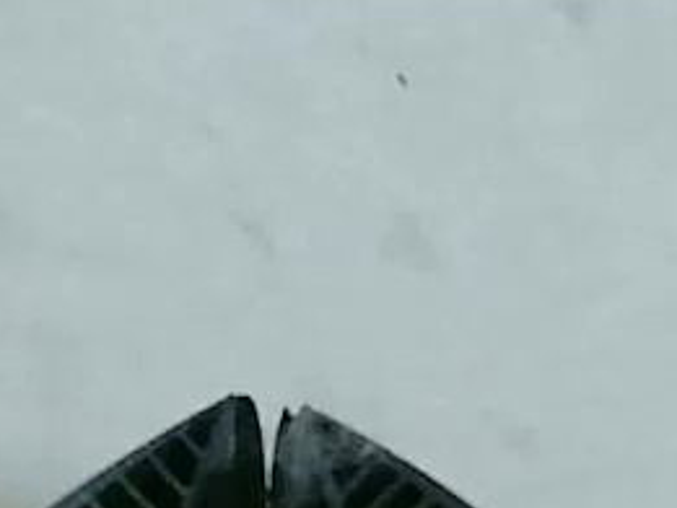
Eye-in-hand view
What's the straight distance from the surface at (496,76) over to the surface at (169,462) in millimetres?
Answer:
105
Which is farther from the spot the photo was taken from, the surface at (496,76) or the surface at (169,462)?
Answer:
surface at (496,76)
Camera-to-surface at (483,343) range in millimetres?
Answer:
188
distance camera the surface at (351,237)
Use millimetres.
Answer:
188
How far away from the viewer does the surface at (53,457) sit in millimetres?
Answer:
167
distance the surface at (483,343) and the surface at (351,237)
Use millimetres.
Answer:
27
